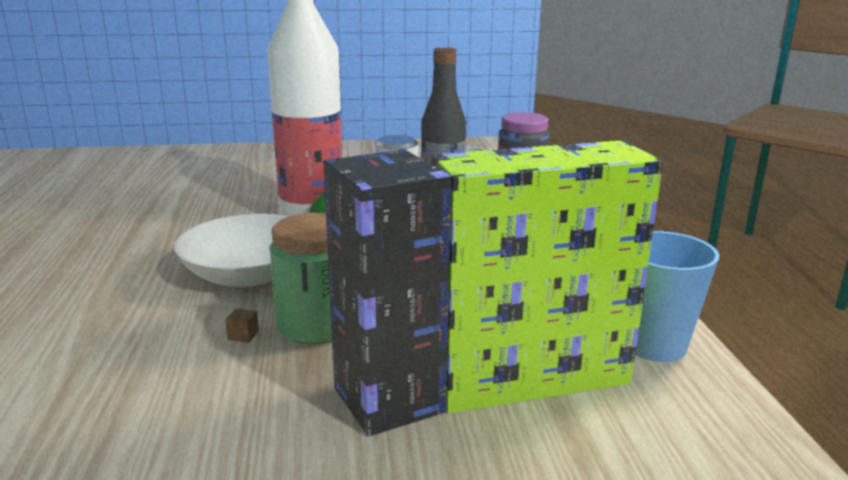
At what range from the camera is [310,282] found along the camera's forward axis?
0.678 metres

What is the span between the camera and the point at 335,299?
595 mm

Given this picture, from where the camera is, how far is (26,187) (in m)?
1.124

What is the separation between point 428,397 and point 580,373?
0.450 ft

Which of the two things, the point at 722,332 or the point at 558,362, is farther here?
the point at 722,332

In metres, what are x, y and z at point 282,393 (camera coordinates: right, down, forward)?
(-0.123, 0.134, 0.637)

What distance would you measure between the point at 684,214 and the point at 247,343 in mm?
2331

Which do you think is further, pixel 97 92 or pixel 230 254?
pixel 97 92

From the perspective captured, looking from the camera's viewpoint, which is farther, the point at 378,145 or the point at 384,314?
the point at 378,145

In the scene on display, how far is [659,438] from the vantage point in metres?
0.585

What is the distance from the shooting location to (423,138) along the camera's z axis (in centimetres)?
96.2

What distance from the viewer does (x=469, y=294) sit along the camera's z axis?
0.571 m

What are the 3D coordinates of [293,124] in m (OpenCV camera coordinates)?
(-0.163, -0.144, 0.911)

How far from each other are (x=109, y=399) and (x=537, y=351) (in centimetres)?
36.8

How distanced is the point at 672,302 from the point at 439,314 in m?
0.225

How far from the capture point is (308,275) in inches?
26.59

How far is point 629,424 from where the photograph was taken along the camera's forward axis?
601mm

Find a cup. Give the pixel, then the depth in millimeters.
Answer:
[673,294], 649 millimeters
